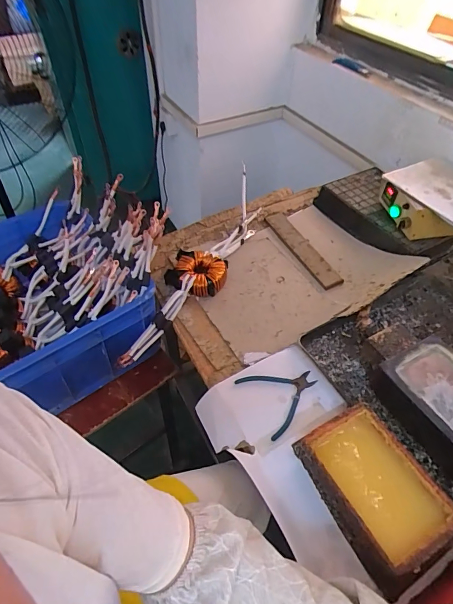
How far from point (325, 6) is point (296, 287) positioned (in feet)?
3.355

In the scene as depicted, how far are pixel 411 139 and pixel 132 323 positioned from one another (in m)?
0.951

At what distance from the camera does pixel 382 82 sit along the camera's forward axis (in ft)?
3.898

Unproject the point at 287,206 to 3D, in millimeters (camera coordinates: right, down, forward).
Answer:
(179, -282, 1118)

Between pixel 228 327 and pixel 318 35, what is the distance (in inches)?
44.91

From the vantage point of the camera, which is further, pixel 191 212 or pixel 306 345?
pixel 191 212

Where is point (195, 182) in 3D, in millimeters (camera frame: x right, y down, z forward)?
(-134, -510, 1626)

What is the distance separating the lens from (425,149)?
106.3cm

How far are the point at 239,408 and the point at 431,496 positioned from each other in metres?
0.314

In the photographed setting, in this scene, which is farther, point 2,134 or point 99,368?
point 2,134

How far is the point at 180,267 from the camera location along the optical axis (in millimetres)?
888

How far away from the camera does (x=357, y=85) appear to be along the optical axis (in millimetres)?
1282

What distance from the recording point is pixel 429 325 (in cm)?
80.7

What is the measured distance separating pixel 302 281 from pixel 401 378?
0.354m

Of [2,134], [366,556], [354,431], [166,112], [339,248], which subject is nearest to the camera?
[366,556]

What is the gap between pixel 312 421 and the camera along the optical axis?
2.188ft

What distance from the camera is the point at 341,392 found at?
2.276 feet

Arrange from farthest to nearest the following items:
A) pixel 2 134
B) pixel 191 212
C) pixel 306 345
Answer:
pixel 191 212 → pixel 2 134 → pixel 306 345

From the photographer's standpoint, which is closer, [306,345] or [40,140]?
[306,345]

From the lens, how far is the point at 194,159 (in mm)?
1500

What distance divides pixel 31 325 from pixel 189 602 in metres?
0.657

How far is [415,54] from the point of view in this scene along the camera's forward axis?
1.082m

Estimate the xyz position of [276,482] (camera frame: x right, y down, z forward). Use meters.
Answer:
(0.077, 0.281, 0.591)
